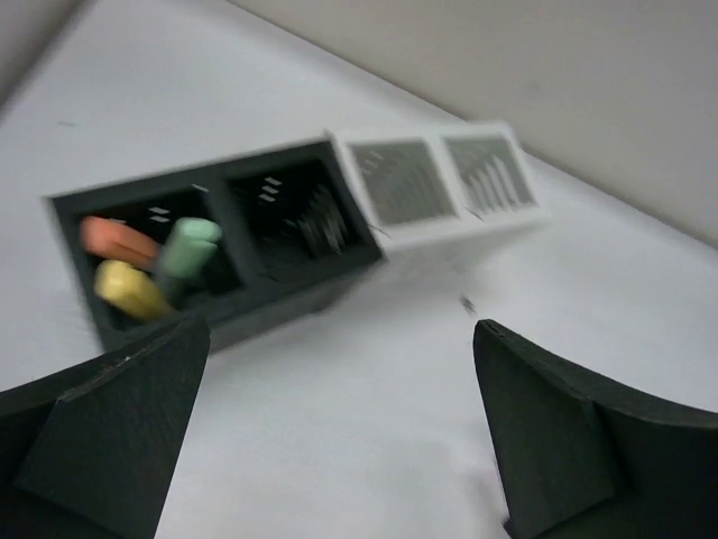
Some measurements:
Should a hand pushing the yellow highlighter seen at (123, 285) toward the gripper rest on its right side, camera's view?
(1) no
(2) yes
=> 1
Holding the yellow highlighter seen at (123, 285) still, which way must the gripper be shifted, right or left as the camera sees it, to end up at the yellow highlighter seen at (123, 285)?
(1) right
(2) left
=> 2
